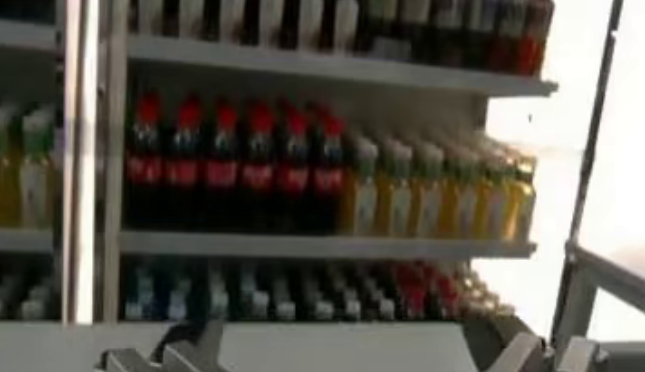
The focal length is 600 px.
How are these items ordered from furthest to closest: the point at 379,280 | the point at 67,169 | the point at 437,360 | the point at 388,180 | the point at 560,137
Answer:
the point at 560,137 > the point at 379,280 > the point at 388,180 > the point at 67,169 > the point at 437,360

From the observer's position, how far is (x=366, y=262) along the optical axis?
148.2 centimetres

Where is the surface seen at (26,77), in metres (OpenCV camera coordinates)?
(-0.657, -0.241, 1.340)

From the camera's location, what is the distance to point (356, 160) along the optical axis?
1210 mm

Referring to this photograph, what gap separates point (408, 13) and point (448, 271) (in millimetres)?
626

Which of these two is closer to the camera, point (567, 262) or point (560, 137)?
point (567, 262)

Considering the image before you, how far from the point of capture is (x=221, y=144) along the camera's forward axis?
114.2 cm

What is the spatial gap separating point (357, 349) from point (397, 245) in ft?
2.050

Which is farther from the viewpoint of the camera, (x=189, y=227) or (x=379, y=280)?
(x=379, y=280)

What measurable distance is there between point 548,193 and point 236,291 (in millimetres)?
924

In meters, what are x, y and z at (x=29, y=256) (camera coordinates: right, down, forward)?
(-0.627, 0.151, 1.288)

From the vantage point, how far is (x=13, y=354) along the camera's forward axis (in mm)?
534

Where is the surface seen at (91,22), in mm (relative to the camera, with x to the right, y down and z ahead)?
(-357, -252, 935)

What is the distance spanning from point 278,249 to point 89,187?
373 millimetres

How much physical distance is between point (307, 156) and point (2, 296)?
0.641 meters

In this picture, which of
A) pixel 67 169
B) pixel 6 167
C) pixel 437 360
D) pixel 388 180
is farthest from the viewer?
pixel 388 180

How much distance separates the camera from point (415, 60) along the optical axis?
123.2cm

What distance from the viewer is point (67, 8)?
0.921 meters

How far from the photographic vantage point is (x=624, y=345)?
228.9cm

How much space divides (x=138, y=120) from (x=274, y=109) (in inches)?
12.52

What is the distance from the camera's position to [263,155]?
1160mm

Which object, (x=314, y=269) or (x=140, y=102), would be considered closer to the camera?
(x=140, y=102)

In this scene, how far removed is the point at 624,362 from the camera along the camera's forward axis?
2266 mm
